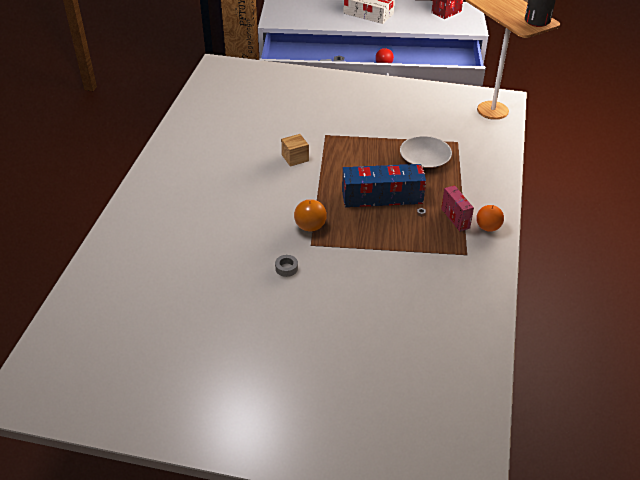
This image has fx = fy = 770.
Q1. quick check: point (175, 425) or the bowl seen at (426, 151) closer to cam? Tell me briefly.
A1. Pretty sure it's point (175, 425).

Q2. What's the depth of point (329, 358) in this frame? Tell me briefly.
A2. Somewhere near 1.57m.

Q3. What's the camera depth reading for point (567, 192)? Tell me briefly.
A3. I'd say 2.91m.

